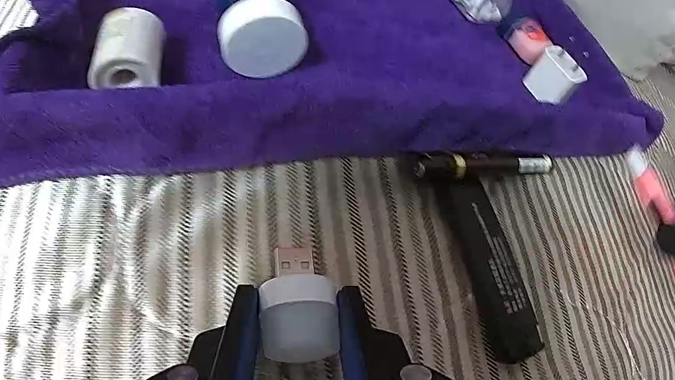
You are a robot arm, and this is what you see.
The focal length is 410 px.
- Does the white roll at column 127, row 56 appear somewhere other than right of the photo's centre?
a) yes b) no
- a
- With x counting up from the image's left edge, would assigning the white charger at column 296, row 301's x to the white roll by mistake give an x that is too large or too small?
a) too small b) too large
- b
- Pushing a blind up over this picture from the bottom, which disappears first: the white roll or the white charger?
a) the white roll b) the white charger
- b
